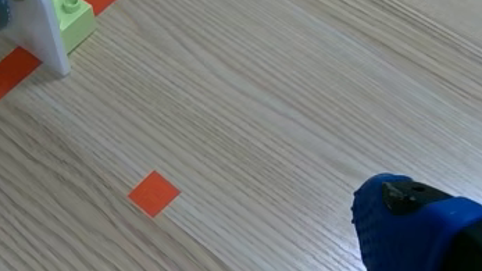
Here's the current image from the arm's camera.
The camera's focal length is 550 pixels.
<question>Planning a pinch grasp on the small red square: how wide is it, in millimetres?</question>
<answer>19 mm</answer>
